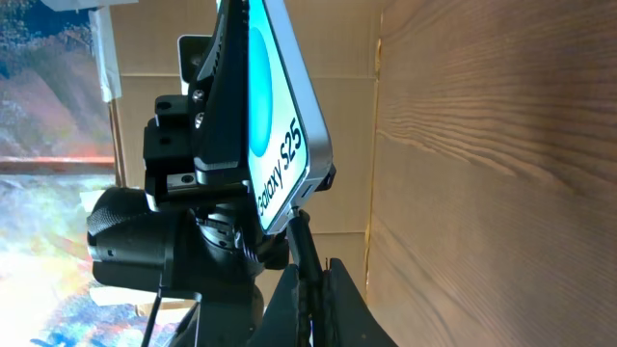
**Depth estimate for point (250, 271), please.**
21.9 cm

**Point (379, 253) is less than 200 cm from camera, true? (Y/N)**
Y

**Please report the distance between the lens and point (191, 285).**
21.9 cm

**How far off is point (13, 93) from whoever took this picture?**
67.0 cm

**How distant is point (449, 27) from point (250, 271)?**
40.8 cm

